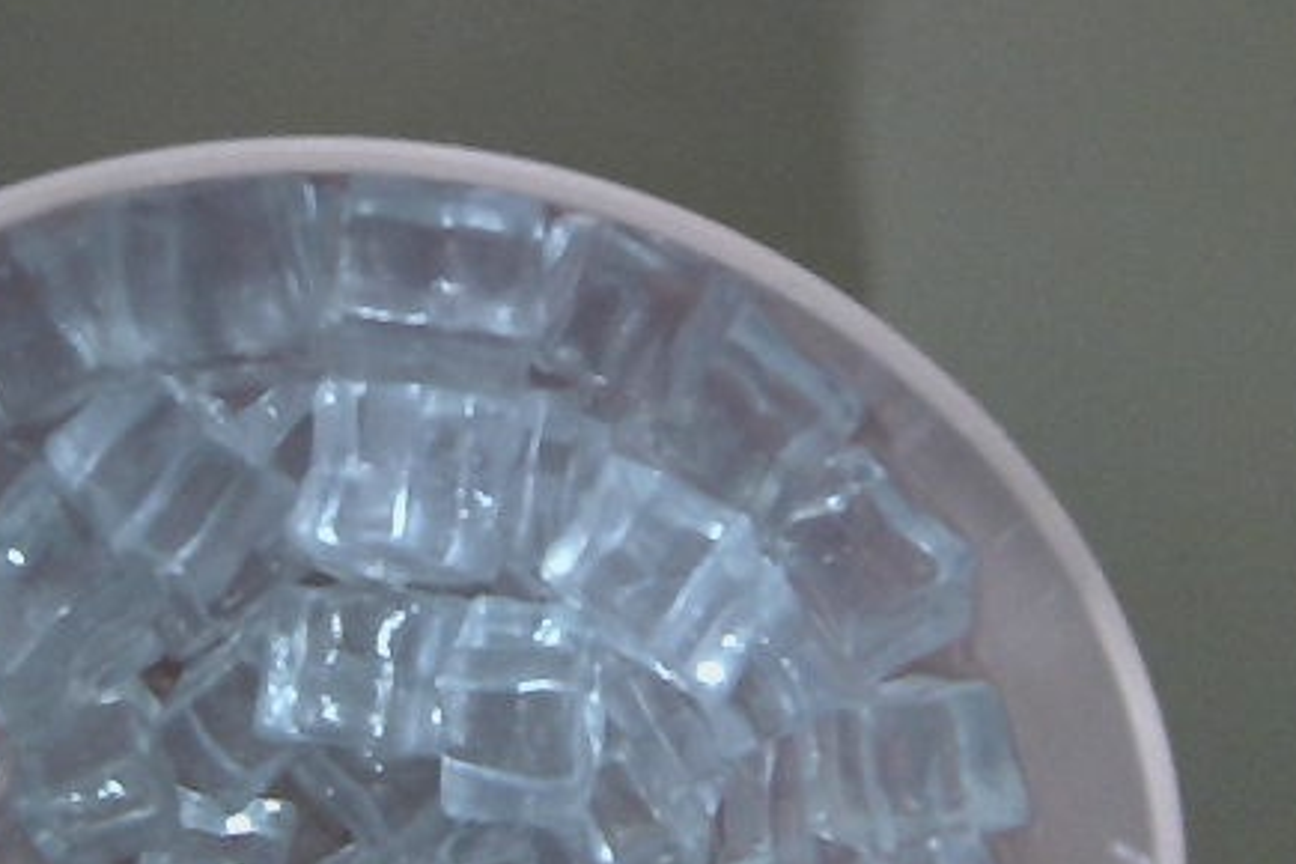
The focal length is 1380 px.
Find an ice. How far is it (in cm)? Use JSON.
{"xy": [519, 671], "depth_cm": 19.7}
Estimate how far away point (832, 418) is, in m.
0.181
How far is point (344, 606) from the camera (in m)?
0.195
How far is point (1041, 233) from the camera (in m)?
0.242
